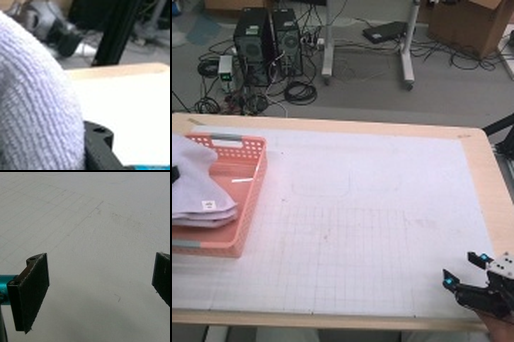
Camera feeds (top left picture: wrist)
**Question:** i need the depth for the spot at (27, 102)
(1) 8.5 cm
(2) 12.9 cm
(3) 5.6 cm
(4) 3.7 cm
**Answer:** 1

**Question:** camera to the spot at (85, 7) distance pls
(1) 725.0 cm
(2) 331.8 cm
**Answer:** 2

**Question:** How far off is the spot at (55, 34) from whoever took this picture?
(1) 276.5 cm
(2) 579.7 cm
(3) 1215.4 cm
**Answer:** 1

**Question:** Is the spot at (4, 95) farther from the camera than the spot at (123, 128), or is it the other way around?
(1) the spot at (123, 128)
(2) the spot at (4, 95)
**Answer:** 1

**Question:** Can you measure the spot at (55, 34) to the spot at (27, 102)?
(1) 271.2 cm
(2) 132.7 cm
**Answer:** 1

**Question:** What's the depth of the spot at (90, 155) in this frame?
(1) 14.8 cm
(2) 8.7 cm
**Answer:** 2

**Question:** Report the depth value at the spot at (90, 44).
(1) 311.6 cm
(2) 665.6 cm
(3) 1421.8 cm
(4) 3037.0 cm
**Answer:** 1

